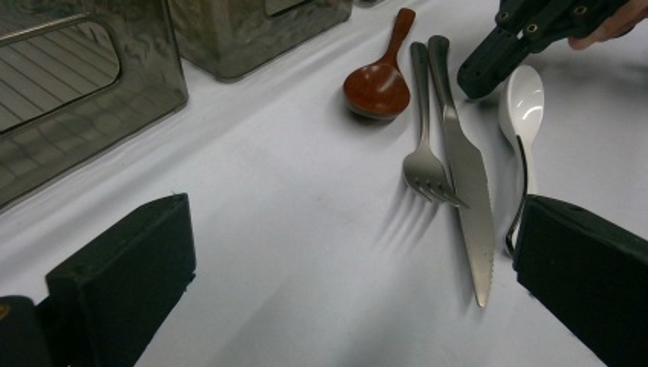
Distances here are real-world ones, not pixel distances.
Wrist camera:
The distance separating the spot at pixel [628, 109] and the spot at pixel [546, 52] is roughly 82 mm.
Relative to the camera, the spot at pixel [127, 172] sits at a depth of 159 mm.
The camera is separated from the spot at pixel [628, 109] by 250 mm.
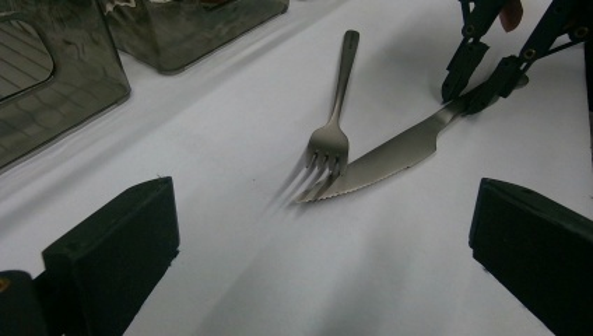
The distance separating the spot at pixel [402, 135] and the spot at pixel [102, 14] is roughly 176 mm.
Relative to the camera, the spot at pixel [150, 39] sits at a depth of 189 mm.
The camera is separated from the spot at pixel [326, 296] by 126 mm.
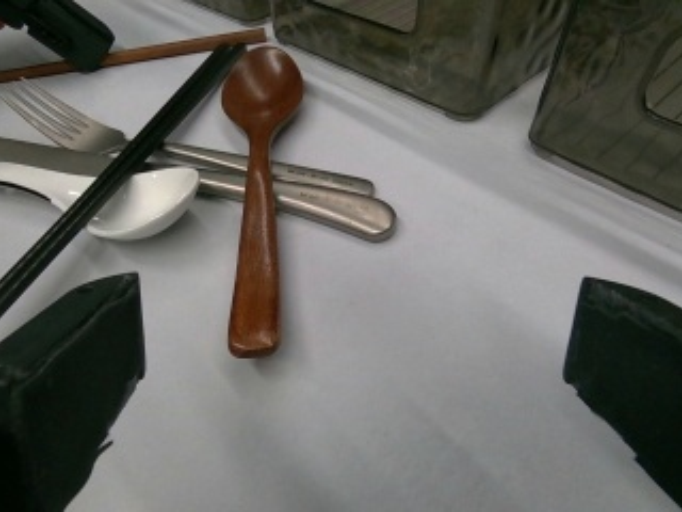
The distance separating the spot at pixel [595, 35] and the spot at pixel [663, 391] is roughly 139 mm.
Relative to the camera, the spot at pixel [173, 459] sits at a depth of 127 mm.
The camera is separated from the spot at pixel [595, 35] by 163 mm.
